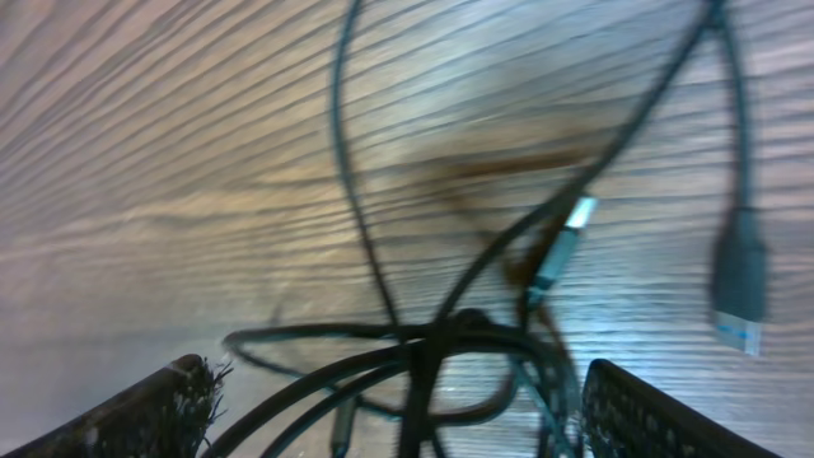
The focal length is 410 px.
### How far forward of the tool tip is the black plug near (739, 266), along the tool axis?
About 50 mm.

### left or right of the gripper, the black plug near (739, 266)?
It's right for the black plug near (739, 266).

